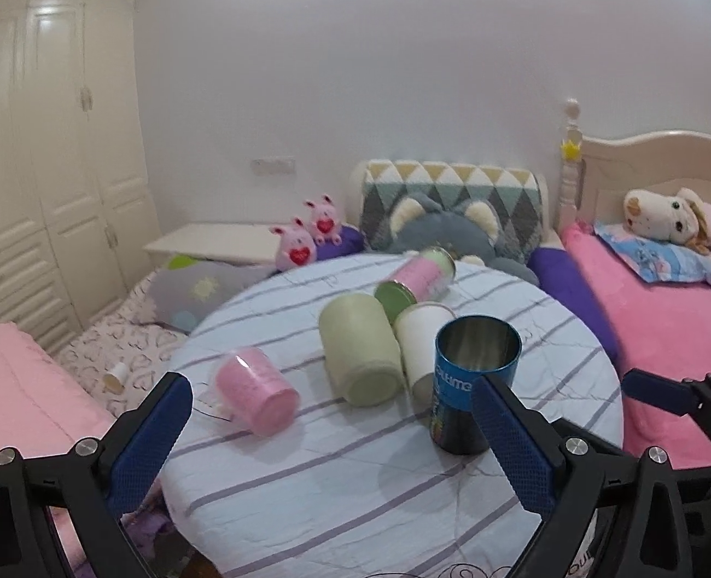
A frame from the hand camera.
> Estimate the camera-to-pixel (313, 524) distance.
204 millimeters
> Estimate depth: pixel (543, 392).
305 millimeters
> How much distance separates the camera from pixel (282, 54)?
1189 millimeters
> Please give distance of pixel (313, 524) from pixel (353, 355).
154 millimeters
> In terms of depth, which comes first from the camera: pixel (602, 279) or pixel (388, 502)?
Pixel (388, 502)
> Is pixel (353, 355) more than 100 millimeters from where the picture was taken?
Yes
